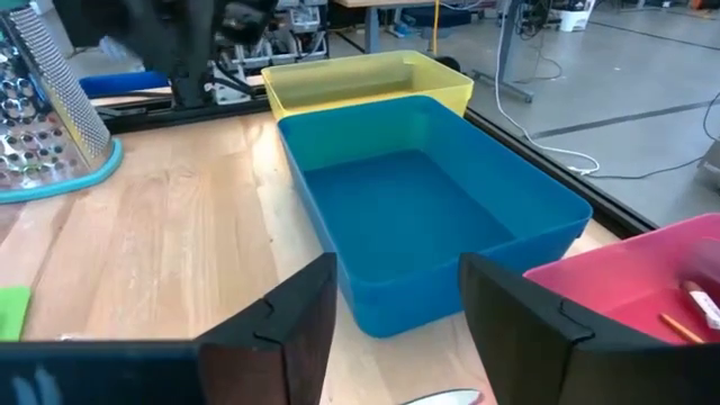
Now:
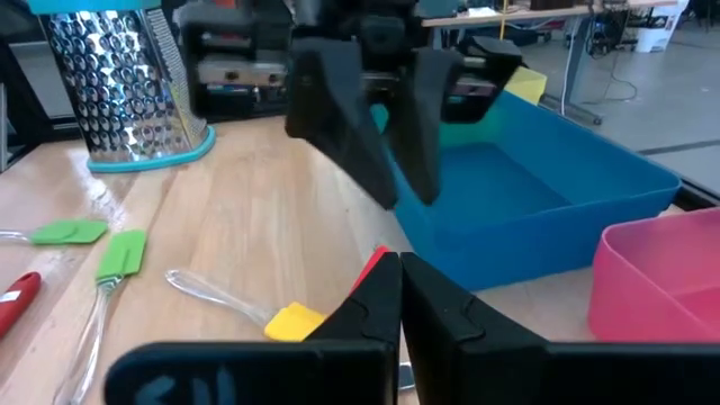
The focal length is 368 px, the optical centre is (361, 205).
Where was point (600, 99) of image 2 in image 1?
[529, 78]
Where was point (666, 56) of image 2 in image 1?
[585, 36]
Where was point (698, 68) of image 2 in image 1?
[611, 47]
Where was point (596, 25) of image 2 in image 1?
[525, 6]
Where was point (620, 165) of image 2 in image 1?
[539, 189]
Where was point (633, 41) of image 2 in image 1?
[558, 20]
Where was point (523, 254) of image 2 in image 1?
[447, 295]
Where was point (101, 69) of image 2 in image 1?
out of view
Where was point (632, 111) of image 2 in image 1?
[558, 90]
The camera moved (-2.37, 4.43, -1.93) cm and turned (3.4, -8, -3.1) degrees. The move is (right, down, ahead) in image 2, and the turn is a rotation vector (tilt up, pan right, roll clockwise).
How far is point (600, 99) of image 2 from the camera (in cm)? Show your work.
Match in image 1: (529, 78)
Lens distortion: small
Without the rotation = (529, 78) rotated by (-3.4, 8, 3.1) degrees = (598, 104)
Parallax in y = 104 − 99 = 5 px, too small to triangulate
Depth ≈ 308.7 cm
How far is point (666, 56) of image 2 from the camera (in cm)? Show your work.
Match in image 1: (585, 36)
Lens distortion: small
Without the rotation = (585, 36) rotated by (-3.4, 8, 3.1) degrees = (665, 60)
Parallax in y = 60 − 56 = 4 px, too small to triangulate
Depth ≈ 409.7 cm
